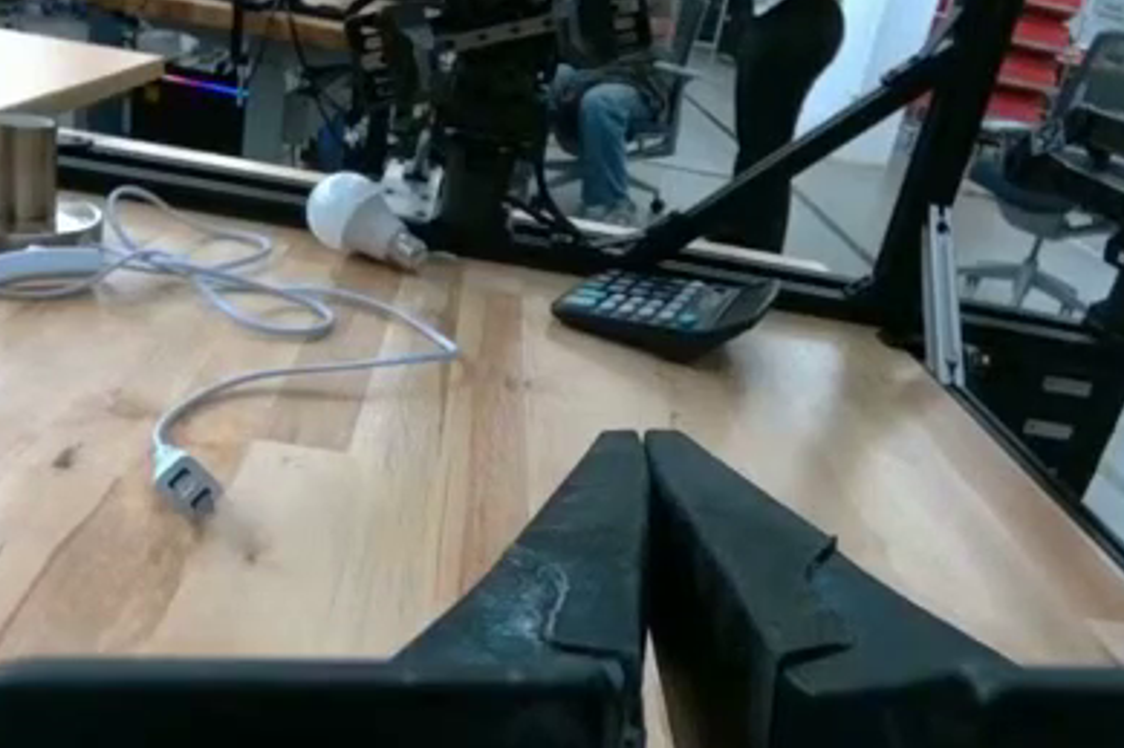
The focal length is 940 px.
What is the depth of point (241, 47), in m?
2.22
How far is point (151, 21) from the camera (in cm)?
226.5
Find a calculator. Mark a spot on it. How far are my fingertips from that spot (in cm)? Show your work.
Where the fingertips would meet: pixel (654, 477), depth ≈ 11.0 cm
Calculator: pixel (666, 316), depth ≈ 65.4 cm
Ahead = object depth - fingertip depth = 65.4 - 11.0 = 54.4 cm
Right of the fingertips ≈ 5.9 cm
Down from the fingertips ≈ -1.8 cm
Straight-line distance = √(ahead² + right² + down²) = √(54.4² + 5.9² + (-1.8)²) = 54.7 cm
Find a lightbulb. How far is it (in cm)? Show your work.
Location: (351, 218)
Edge pixels: (319, 183), (403, 267)
Apparent size = √((403 - 319)² + (267 - 183)²) = 119 px
Physical size ≈ 8.9 cm
Depth = focal length · physical size / apparent size = 940 · 8.9 / 119 = 70.3 cm
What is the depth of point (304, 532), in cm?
38.7
